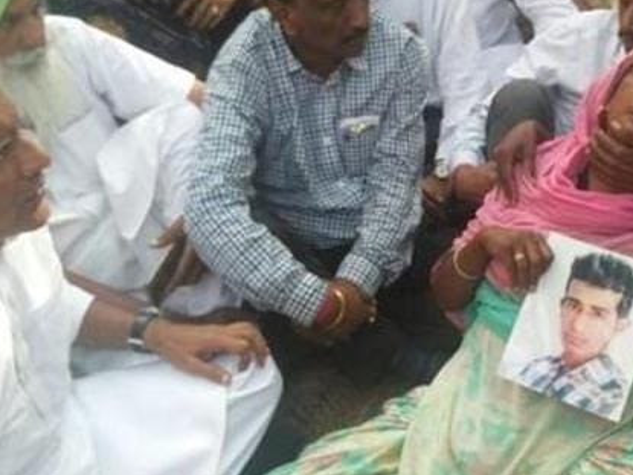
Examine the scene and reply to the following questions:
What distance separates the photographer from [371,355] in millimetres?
3178

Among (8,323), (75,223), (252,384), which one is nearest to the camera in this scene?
(8,323)

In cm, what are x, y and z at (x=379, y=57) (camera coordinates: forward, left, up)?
(304, -15, 44)

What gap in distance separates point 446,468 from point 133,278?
3.63ft

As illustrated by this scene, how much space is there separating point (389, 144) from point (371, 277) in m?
0.35

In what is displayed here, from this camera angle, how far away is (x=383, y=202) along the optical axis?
3.04 meters

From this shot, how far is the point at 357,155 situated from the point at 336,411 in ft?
2.17

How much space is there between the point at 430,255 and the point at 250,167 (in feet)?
2.11

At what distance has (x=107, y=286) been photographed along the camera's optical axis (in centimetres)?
320

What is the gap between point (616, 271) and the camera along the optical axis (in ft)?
8.03

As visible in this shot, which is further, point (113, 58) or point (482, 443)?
point (113, 58)

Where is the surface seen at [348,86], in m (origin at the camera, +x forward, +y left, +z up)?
(3.03, -0.08, 0.37)

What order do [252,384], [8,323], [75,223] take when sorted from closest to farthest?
[8,323] < [252,384] < [75,223]

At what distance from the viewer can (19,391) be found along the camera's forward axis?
90.3 inches

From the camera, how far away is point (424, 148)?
3.37 meters

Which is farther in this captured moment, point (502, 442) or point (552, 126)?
point (552, 126)

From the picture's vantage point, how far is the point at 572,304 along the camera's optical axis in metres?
2.48

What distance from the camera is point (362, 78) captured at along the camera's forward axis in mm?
3033

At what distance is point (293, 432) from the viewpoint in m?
3.03

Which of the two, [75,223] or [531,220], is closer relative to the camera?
[531,220]

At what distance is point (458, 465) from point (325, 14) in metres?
1.07

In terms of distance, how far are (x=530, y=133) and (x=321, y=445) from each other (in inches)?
33.2

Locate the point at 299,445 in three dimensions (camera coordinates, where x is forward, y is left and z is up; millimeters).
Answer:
(3010, 41, -504)
